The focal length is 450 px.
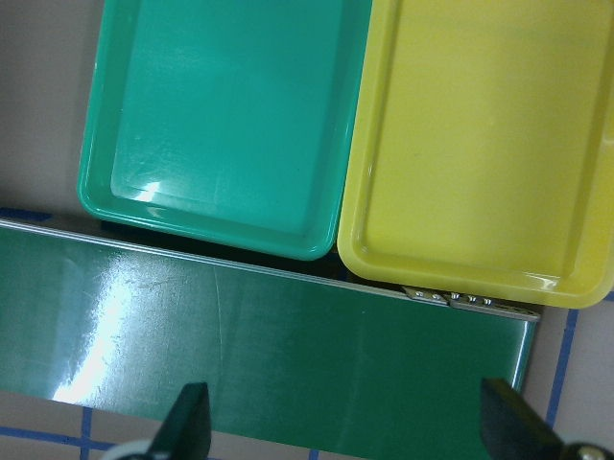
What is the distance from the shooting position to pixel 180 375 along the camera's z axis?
15.50 inches

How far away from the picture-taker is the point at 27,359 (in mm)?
395

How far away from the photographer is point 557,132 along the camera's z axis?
1.408 feet

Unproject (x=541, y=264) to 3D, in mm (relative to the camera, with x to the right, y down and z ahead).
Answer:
(230, 34, 442)

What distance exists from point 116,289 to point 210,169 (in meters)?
0.143

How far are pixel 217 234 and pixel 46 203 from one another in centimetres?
18.3

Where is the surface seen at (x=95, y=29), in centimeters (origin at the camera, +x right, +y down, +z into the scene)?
(-20.8, -19.6, 43.3)

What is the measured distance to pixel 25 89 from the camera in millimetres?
440

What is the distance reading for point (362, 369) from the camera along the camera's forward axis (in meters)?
0.388

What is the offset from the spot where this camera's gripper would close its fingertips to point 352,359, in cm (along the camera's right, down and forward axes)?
(2.6, 5.5, 22.8)

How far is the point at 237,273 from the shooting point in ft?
1.259

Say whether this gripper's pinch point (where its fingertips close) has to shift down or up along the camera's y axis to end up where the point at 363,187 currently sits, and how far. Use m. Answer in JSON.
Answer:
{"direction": "up", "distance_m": 0.098}

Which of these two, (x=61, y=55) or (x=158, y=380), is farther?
(x=61, y=55)

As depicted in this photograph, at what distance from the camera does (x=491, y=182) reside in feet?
1.429

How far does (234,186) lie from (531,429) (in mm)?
368

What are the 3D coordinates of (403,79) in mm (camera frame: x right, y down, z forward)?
(90, -145, 427)

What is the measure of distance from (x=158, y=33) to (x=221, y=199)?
0.559 feet

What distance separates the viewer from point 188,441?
0.123 metres

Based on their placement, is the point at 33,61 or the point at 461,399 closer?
the point at 461,399

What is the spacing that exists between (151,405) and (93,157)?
0.237 meters

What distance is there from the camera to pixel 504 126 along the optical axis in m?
0.430

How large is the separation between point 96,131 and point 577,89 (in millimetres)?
459

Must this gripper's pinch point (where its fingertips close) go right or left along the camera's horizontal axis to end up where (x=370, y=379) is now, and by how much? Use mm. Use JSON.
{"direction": "right", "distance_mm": 42}

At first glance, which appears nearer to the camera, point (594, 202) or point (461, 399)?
point (461, 399)

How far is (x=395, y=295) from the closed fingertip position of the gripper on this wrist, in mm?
232
